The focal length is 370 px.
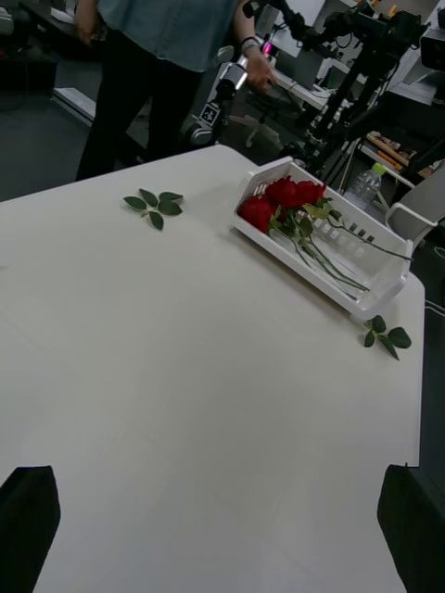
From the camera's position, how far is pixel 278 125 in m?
4.014

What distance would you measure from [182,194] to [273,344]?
1.319 feet

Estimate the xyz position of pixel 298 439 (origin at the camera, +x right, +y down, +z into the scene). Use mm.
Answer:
(101, 186, 471)

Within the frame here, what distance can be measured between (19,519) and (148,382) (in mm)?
362

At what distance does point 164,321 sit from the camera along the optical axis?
0.517 m

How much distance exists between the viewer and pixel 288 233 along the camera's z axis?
0.839 metres

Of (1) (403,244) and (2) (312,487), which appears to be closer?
(2) (312,487)

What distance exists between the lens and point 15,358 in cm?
39.0

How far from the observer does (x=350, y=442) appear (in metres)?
0.505

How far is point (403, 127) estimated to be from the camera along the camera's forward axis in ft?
1.529

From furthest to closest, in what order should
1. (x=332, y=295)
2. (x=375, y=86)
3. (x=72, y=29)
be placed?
(x=72, y=29)
(x=375, y=86)
(x=332, y=295)

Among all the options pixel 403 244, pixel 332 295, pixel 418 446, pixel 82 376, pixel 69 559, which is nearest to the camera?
pixel 69 559

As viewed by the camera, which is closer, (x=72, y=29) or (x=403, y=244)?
(x=403, y=244)

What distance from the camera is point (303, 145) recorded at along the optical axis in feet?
4.090

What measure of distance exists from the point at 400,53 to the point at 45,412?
1.093 m

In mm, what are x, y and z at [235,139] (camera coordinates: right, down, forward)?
(139, -1511, 3474)

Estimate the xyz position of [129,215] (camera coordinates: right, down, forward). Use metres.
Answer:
(-0.164, -0.146, 0.653)

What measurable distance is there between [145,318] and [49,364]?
141mm

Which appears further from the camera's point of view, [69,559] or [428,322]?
[428,322]

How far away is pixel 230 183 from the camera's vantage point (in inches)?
36.80

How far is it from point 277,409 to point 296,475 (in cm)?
8.7

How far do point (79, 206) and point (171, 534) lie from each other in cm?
50.4

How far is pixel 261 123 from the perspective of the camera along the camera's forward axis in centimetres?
367.8
